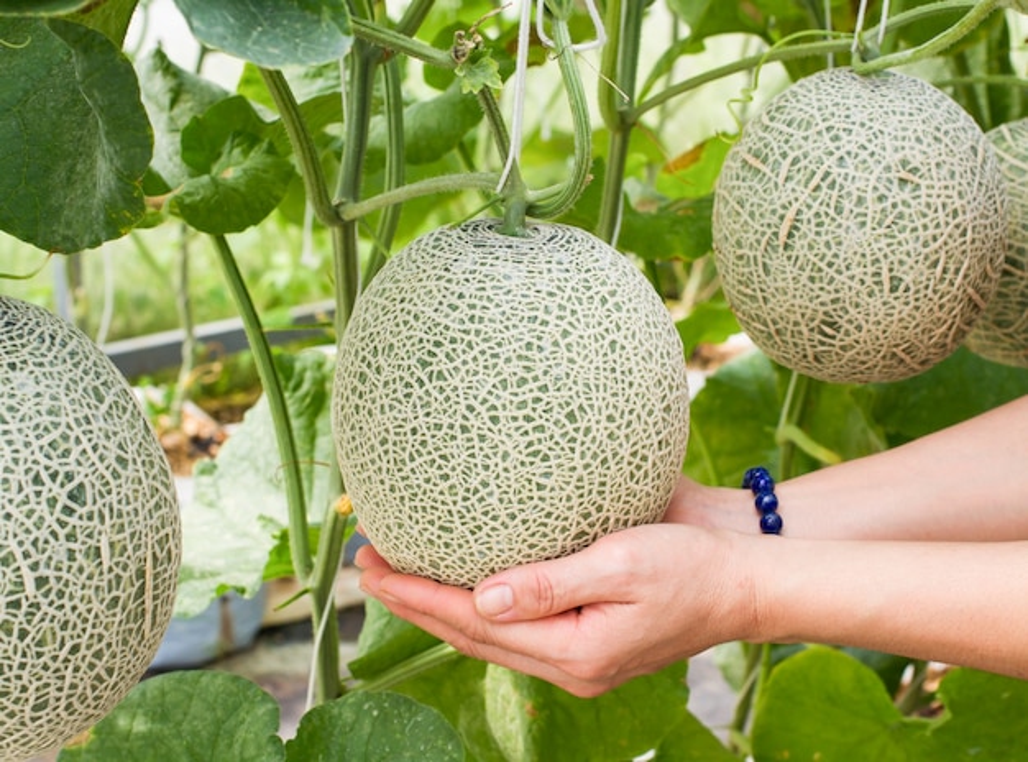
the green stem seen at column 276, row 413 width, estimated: 0.8 cm
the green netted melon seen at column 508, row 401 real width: 14.7 cm
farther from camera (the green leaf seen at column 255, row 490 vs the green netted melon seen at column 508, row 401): The green leaf
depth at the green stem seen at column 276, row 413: 88.3 cm
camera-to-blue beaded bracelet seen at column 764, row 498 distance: 88.4 cm
